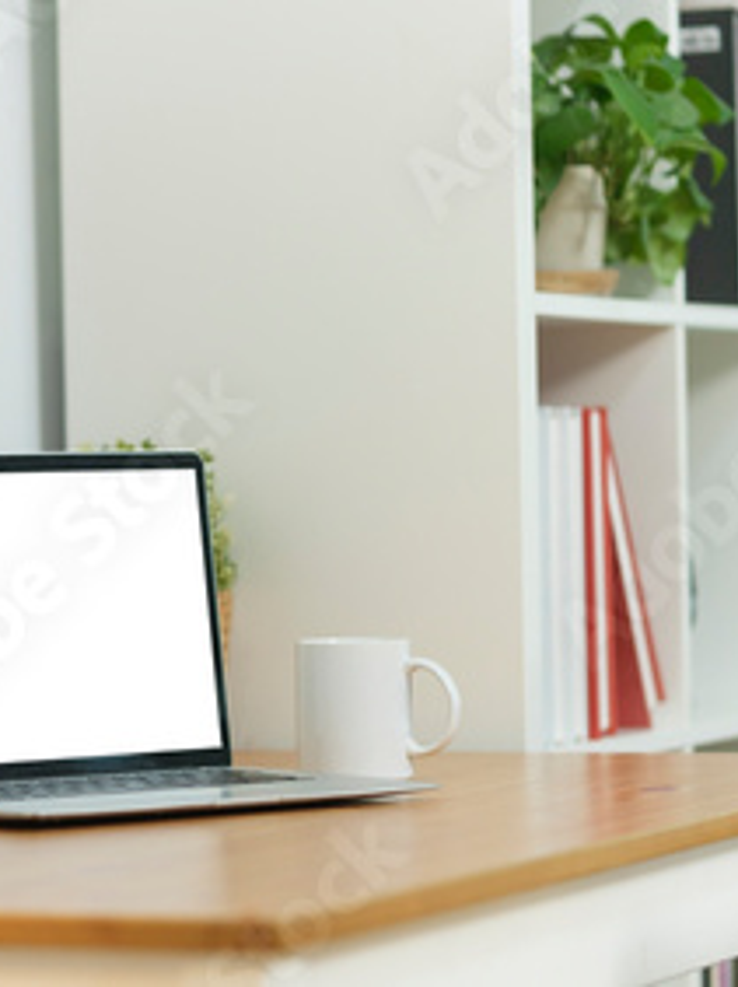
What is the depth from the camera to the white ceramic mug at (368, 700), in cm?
277.9
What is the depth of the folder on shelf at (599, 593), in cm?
319.1
